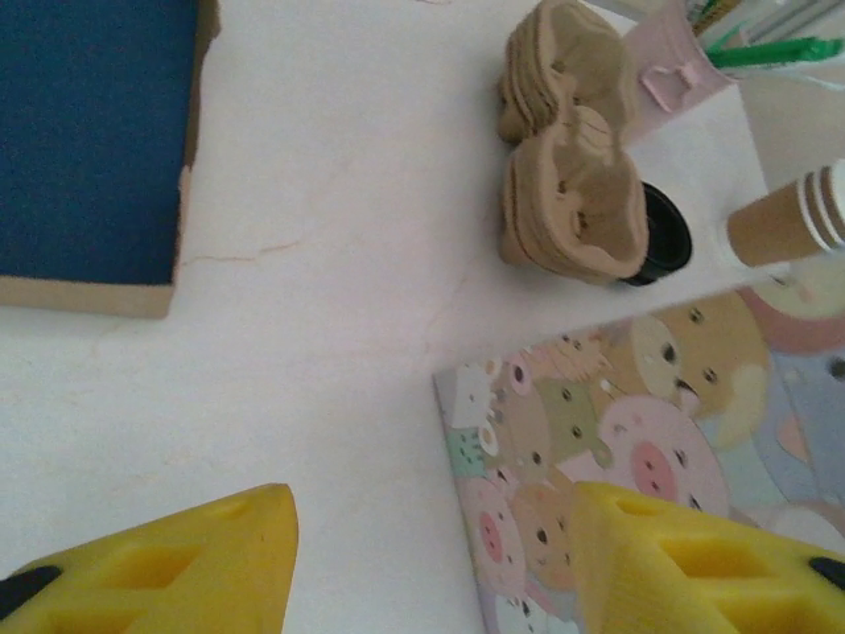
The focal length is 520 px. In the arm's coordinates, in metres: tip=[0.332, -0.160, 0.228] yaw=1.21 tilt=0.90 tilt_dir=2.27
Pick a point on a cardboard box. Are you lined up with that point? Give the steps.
Cardboard box: pixel (98, 78)
Going straight down, the gripper lands at: (217, 491)
Error right in the picture ≈ -0.086 m
Error up in the picture ≈ 0.212 m
Picture right, in the arm's axes = (cos(yaw), sin(yaw)) = (cos(1.21), sin(1.21)) = (0.353, 0.936)
Picture up, in the arm's axes = (-sin(yaw), cos(yaw)) = (-0.936, 0.353)
Move = error right · picture right + error up · picture up = -0.086 · (0.353, 0.936) + 0.212 · (-0.936, 0.353) = (-0.229, -0.006) m
Target = tip + move = (0.332, -0.160) + (-0.229, -0.006) = (0.103, -0.166) m
Length of the move = √((-0.229)² + (-0.006)²) = 0.229 m
Lined up (within 0.02 m)? 0.229 ≥ 0.02, so no
